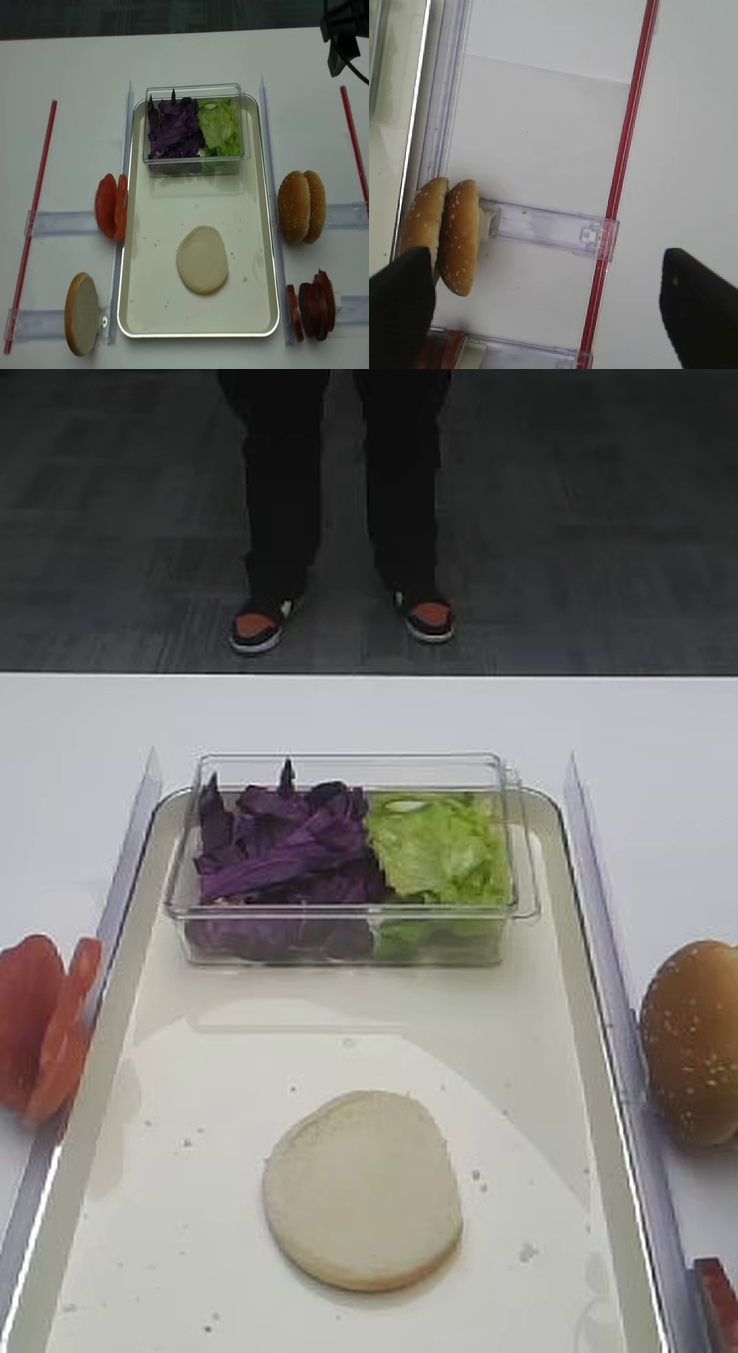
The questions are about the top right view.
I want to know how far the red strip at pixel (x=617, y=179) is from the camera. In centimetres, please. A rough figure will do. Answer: 35
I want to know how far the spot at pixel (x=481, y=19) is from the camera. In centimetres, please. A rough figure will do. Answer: 33
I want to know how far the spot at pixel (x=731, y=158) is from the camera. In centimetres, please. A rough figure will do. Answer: 35
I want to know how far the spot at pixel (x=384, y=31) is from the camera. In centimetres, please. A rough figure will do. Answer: 32
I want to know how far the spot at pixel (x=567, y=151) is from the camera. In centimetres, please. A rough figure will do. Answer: 34
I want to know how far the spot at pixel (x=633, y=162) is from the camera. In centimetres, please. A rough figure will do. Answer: 35
